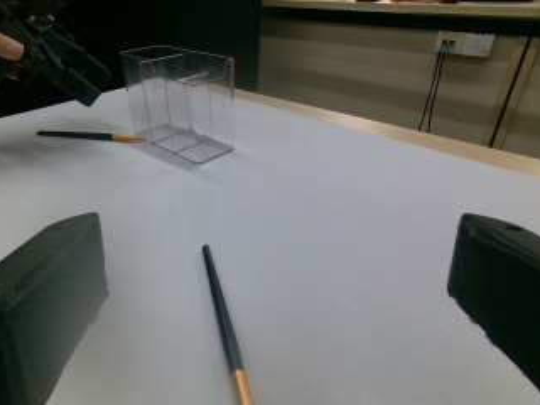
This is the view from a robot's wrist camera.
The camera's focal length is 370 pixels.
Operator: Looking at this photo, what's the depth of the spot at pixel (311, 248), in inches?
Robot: 10.9 in
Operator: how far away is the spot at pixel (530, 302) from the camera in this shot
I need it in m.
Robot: 0.068 m
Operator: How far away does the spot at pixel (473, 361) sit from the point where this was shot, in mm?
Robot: 200 mm
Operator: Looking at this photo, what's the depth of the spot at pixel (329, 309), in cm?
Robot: 22.7 cm
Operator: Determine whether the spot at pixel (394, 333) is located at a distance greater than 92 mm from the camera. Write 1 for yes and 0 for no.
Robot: 1
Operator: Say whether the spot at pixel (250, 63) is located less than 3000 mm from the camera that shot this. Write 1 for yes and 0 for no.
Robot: 1
